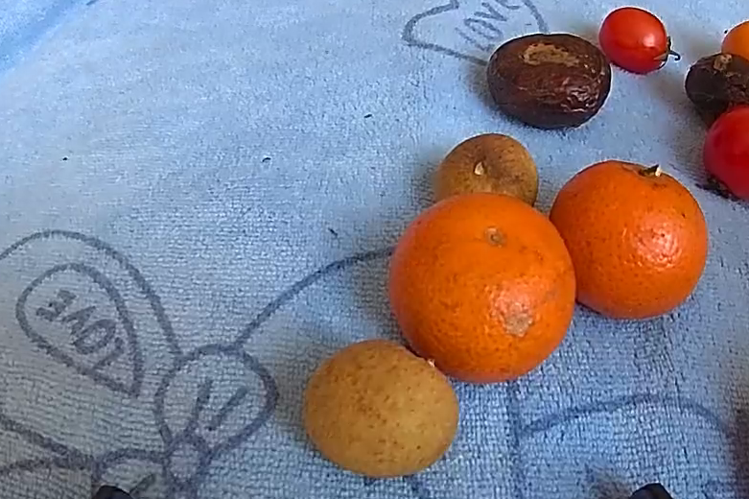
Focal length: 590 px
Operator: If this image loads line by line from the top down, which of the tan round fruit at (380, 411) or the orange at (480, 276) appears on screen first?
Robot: The orange
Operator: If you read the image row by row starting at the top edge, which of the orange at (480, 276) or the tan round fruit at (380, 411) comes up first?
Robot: The orange
